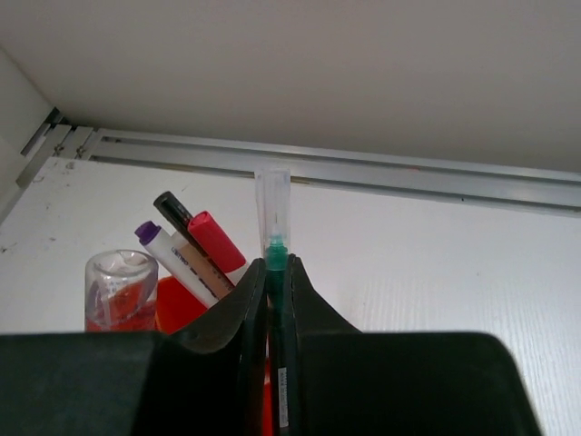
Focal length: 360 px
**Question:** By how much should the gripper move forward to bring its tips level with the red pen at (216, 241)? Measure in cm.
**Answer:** Approx. 1.5 cm.

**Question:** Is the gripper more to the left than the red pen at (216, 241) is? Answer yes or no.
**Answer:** no

